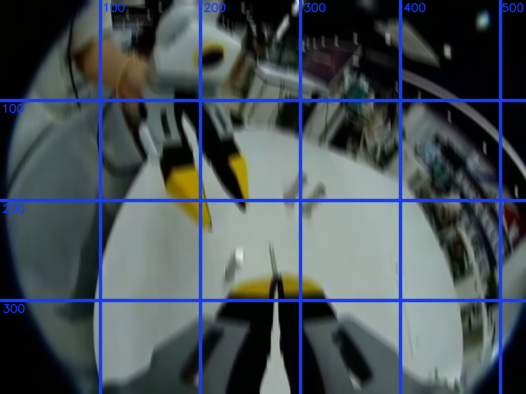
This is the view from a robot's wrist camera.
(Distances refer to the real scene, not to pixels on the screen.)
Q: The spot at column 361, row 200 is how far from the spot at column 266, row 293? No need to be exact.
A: 47 centimeters
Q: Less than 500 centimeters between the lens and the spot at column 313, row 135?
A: Yes
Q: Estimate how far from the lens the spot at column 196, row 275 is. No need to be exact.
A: 19 centimeters
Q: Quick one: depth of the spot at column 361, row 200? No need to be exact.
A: 46 centimeters
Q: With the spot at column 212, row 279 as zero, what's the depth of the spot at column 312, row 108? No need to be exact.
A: 56 centimeters
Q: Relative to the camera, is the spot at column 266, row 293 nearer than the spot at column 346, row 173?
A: Yes
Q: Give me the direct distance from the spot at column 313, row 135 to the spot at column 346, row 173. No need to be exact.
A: 165 centimeters
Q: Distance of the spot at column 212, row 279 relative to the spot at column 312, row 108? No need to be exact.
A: 84 centimeters
